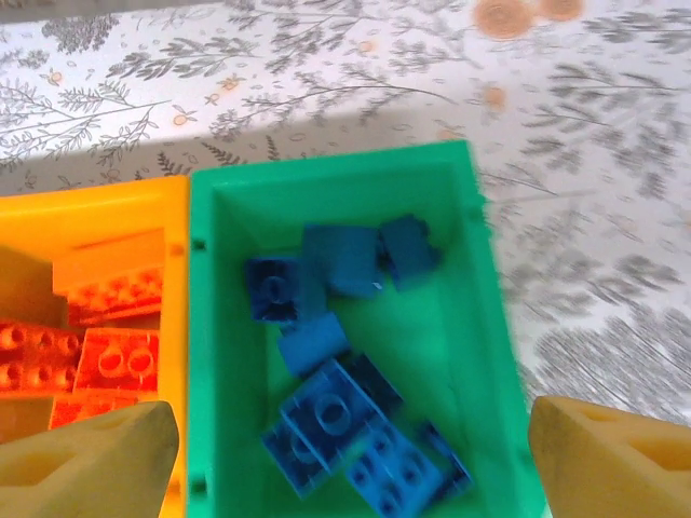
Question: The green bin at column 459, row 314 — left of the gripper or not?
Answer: No

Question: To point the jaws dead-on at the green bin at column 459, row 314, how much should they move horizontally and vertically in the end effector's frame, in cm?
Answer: Right: 5.0 cm; down: 3.3 cm

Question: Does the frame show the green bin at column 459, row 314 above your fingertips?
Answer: Yes

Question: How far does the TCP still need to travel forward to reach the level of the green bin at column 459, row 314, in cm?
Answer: Approximately 9.3 cm

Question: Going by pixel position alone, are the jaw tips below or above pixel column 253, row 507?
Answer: Above

